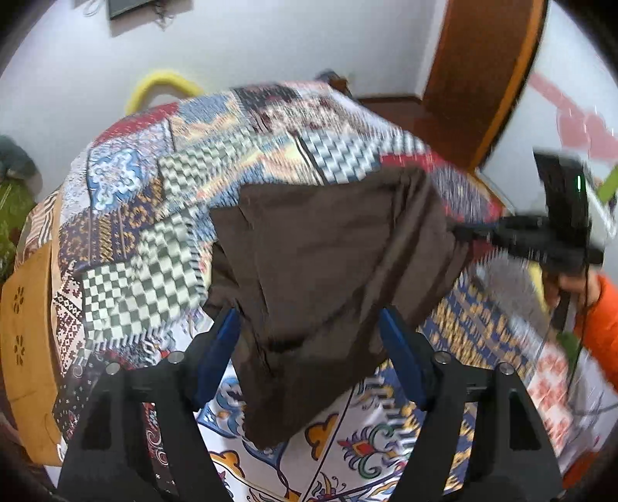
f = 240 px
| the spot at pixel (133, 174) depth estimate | 350 millimetres. |
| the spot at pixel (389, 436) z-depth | 131 millimetres. |
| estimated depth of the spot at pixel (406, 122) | 1576 millimetres. |
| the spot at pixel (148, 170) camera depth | 351 millimetres. |
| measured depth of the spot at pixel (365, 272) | 211 millimetres. |
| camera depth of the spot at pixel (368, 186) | 259 millimetres. |
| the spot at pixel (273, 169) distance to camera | 307 millimetres. |
